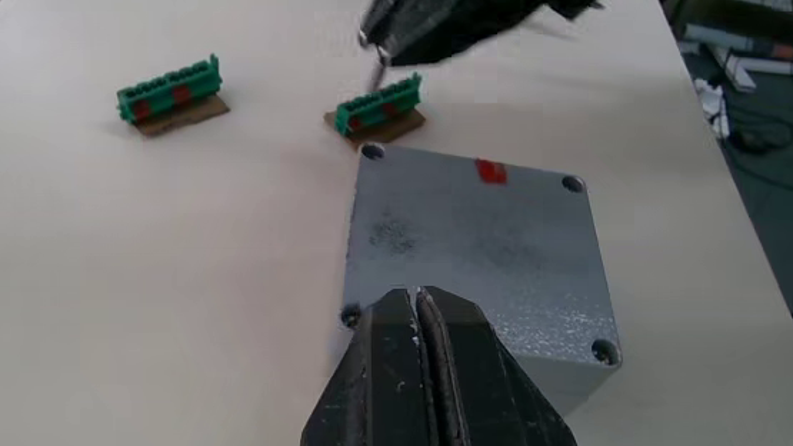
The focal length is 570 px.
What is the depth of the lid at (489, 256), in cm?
16.2
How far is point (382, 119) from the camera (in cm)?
24.6
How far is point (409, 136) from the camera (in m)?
0.26
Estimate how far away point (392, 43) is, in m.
0.14
